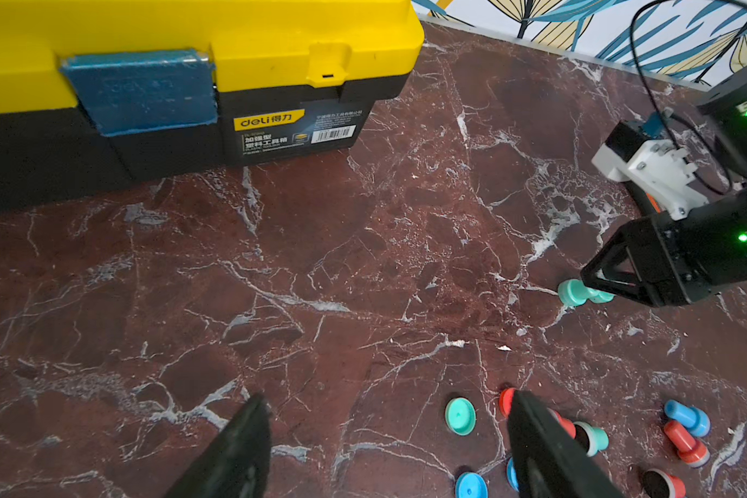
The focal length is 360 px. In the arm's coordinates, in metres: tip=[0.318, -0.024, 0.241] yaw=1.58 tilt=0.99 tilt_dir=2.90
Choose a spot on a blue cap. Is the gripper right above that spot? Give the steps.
Blue cap: pixel (472, 492)
Where the gripper would land: (288, 404)
Gap right in the image ~ 0.155 m
Gap up in the image ~ -0.062 m
Image right, in the arm's axes = (cos(yaw), sin(yaw)) = (cos(1.58), sin(1.58)) = (-0.009, 1.000)
Image up, in the arm's axes = (-sin(yaw), cos(yaw)) = (-1.000, -0.009)
Move = gap right * image right + gap up * image up = 0.155 * (-0.009, 1.000) + (-0.062) * (-1.000, -0.009) = (0.061, 0.156) m
Goal = tip + move = (0.318, -0.024) + (0.061, 0.156) = (0.379, 0.132) m
Length of the move = sqrt(0.061**2 + 0.156**2) = 0.168 m
Lined up (within 0.02 m)? 0.168 >= 0.02, so no
